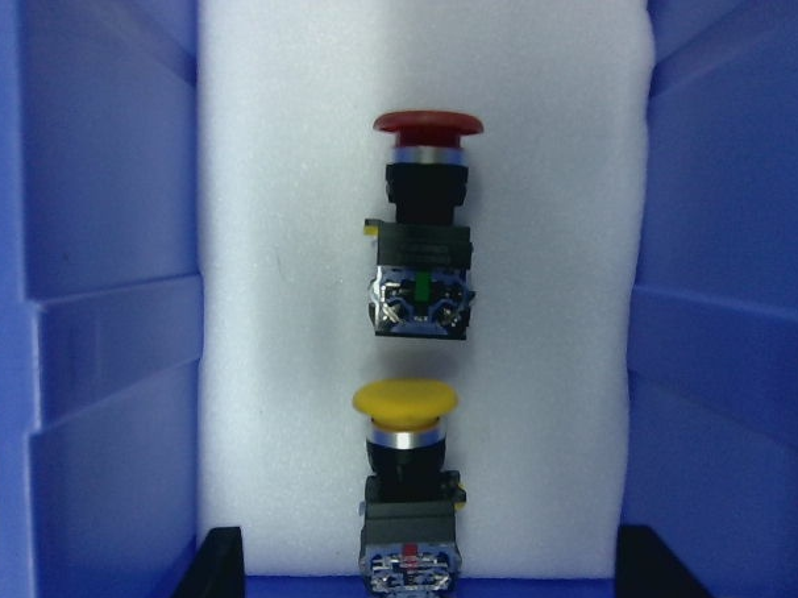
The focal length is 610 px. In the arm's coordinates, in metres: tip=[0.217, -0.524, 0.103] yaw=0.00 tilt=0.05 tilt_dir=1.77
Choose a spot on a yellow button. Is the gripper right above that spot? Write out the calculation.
Yellow button: pixel (400, 405)
Going straight down, the gripper lands at: (425, 469)
Offset right in the picture ≈ -0.008 m
Offset up in the picture ≈ 0.023 m
Picture right, in the arm's axes = (cos(yaw), sin(yaw)) = (cos(0.00), sin(0.00)) = (1.000, 0.000)
Picture up, in the arm's axes = (-sin(yaw), cos(yaw)) = (0.000, 1.000)
Move = offset right × picture right + offset up × picture up = -0.008 × (1.000, 0.000) + 0.023 × (0.000, 1.000) = (-0.008, 0.023) m
New position = tip + move = (0.217, -0.524) + (-0.008, 0.023) = (0.209, -0.501) m
Length of the move = √((-0.008)² + 0.023²) = 0.024 m
Lined up (within 0.02 m)? 0.024 ≥ 0.02, so no
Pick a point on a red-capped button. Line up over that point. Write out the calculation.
Red-capped button: pixel (432, 128)
Going straight down, the gripper lands at: (425, 469)
Offset right in the picture ≈ 0.005 m
Offset up in the picture ≈ 0.117 m
Picture right, in the arm's axes = (cos(yaw), sin(yaw)) = (cos(0.00), sin(0.00)) = (1.000, 0.000)
Picture up, in the arm's axes = (-sin(yaw), cos(yaw)) = (0.000, 1.000)
Move = offset right × picture right + offset up × picture up = 0.005 × (1.000, 0.000) + 0.117 × (0.000, 1.000) = (0.005, 0.117) m
New position = tip + move = (0.217, -0.524) + (0.005, 0.117) = (0.222, -0.407) m
Length of the move = √(0.005² + 0.117²) = 0.117 m
Lined up before the move (within 0.02 m)? 0.117 ≥ 0.02, so no
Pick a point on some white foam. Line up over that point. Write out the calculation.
White foam: pixel (298, 75)
Going straight down, the gripper lands at: (425, 469)
Offset right in the picture ≈ -0.044 m
Offset up in the picture ≈ 0.146 m
Picture right, in the arm's axes = (cos(yaw), sin(yaw)) = (cos(0.00), sin(0.00)) = (1.000, 0.000)
Picture up, in the arm's axes = (-sin(yaw), cos(yaw)) = (0.000, 1.000)
Move = offset right × picture right + offset up × picture up = -0.044 × (1.000, 0.000) + 0.146 × (0.000, 1.000) = (-0.044, 0.146) m
New position = tip + move = (0.217, -0.524) + (-0.044, 0.146) = (0.173, -0.378) m
Length of the move = √((-0.044)² + 0.146²) = 0.152 m
Lined up before the move (within 0.02 m)? 0.152 ≥ 0.02, so no
